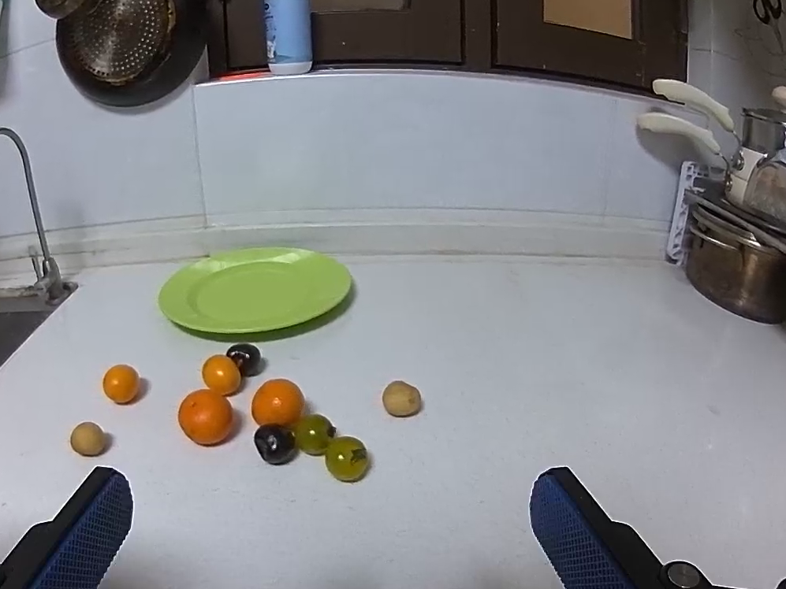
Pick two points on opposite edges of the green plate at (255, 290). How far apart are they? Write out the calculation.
Actual size: about 22.0 cm
Edge pixels: (158, 304), (353, 280)
Size in pixels = sqrt((353 - 158)^2 + (304 - 280)^2) = 196 px
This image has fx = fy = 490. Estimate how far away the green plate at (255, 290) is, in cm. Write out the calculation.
Depth = focal length * actual size / size in pixels = 490 * 22.0 / 196 = 55.0 cm
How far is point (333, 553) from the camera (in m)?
0.262
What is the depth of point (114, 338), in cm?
48.8
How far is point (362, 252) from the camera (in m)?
0.665
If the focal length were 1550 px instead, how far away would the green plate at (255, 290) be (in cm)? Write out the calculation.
Depth = focal length * actual size / size in pixels = 1550 * 22.0 / 196 = 174.0 cm
